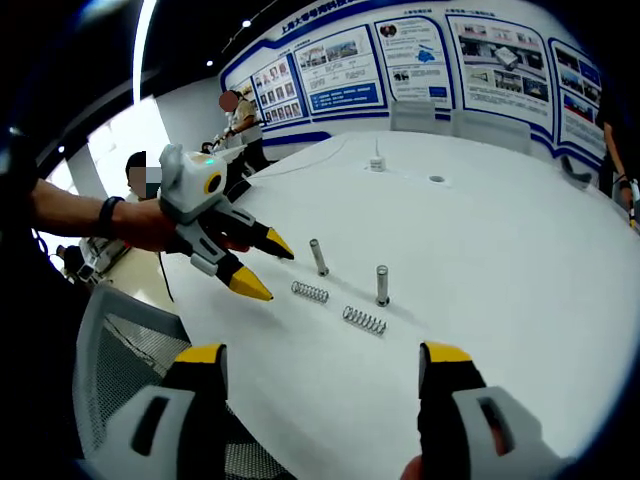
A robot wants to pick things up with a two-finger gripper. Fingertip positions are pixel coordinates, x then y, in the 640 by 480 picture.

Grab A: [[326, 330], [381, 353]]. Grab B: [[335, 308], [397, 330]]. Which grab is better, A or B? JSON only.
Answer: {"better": "B", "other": "misses"}

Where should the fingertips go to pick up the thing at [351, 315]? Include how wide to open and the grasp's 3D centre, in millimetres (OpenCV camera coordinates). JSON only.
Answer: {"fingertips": [[339, 310], [392, 329]], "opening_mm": 68, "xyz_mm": [46, 82, 226]}

